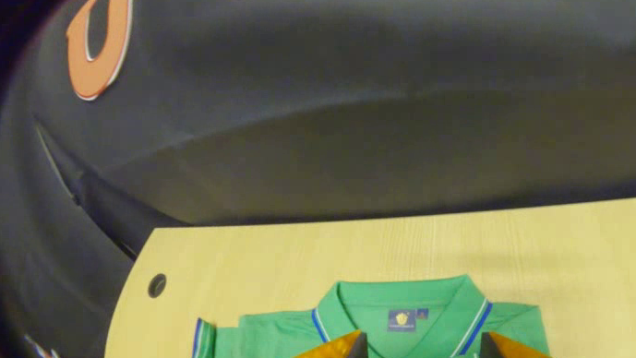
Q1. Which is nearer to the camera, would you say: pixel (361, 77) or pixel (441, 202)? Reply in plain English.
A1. Pixel (361, 77) is closest.

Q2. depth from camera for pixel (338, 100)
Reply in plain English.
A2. Looks like 26.9 cm.

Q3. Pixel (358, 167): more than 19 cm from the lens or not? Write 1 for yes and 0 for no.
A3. 1

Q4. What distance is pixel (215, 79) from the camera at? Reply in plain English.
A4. The depth is 29.5 cm.

